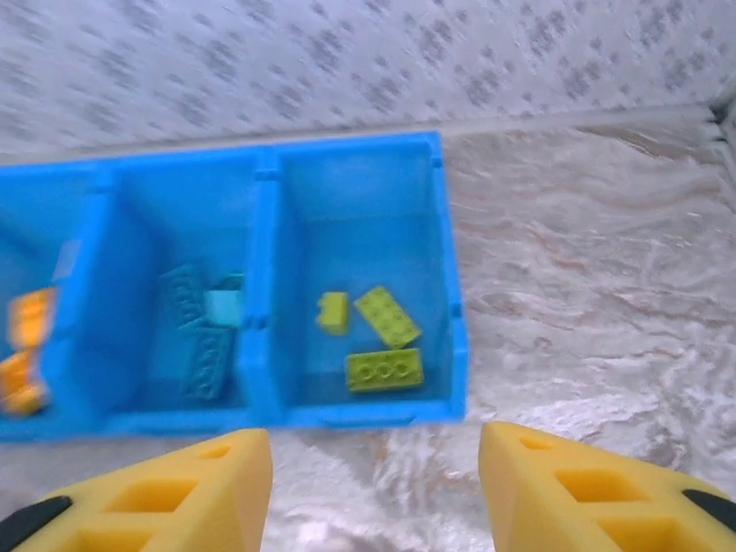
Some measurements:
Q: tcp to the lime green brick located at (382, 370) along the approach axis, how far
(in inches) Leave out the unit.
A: 10.0
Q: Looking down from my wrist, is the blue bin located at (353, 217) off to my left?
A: Yep
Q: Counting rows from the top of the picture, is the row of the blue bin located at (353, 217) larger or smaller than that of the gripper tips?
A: Smaller
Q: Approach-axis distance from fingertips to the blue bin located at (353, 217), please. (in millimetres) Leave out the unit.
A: 399
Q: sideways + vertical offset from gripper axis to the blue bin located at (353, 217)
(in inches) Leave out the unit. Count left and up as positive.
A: (0.7, -3.1)
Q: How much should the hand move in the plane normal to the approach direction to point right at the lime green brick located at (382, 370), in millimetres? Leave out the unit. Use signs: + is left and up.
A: (-11, -173)
